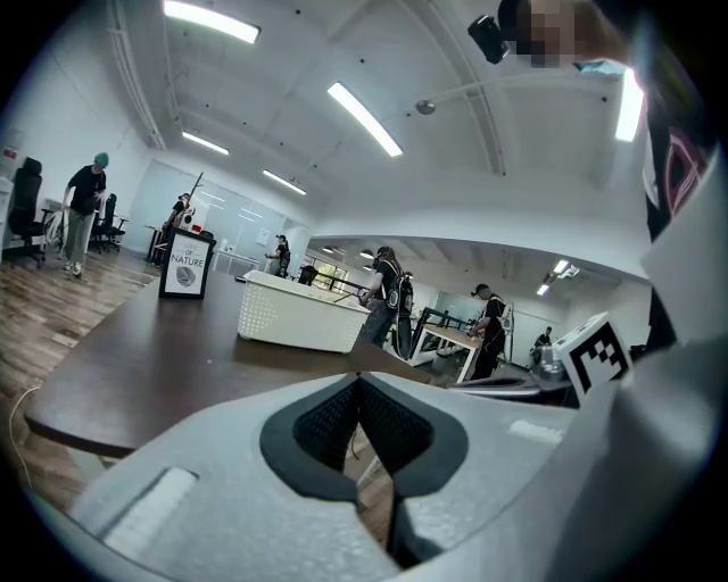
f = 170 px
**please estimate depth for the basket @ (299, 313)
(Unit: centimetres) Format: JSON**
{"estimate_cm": 40.9}

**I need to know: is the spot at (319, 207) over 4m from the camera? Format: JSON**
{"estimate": true}

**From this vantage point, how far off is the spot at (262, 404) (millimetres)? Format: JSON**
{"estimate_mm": 64}

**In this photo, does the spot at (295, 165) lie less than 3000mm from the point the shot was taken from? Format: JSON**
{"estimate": false}

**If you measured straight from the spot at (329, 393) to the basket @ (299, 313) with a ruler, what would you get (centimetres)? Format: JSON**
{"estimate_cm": 35.6}

